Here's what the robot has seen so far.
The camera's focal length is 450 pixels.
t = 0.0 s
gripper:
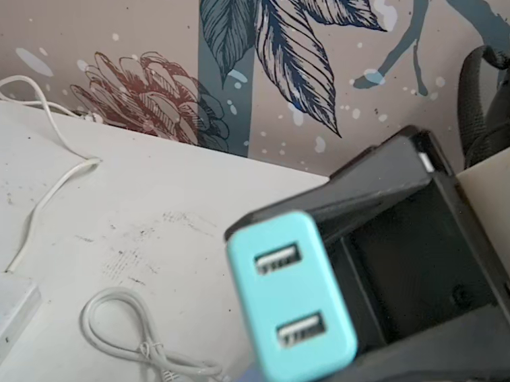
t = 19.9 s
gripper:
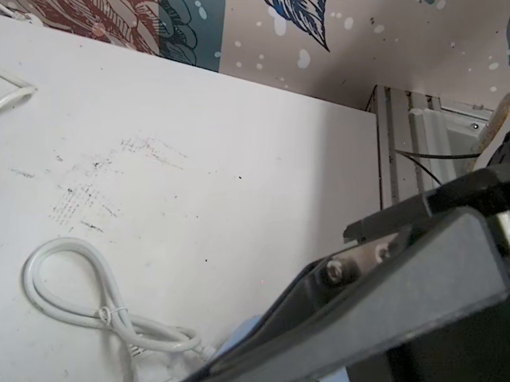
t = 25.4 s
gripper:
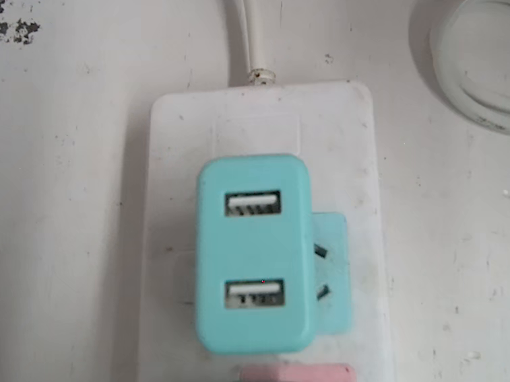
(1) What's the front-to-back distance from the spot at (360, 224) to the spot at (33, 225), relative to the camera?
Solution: 1.9 inches
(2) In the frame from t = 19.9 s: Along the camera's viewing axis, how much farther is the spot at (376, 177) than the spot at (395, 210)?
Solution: 13.6 inches
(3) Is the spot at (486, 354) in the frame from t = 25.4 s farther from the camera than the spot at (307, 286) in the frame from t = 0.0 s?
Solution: Yep
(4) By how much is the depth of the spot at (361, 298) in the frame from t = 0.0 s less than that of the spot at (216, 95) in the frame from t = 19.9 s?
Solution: 13.6 inches
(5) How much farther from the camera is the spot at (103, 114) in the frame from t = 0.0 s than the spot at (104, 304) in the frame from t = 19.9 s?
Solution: 16.3 inches
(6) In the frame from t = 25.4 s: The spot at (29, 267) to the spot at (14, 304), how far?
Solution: 0.6 inches
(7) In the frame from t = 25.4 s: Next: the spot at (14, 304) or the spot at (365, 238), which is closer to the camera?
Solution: The spot at (365, 238)
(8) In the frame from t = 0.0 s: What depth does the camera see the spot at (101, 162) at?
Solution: 24.5 inches
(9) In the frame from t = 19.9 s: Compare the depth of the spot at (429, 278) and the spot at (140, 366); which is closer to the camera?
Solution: The spot at (429, 278)
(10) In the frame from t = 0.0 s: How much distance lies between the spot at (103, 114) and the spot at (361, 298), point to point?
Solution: 26.2 inches
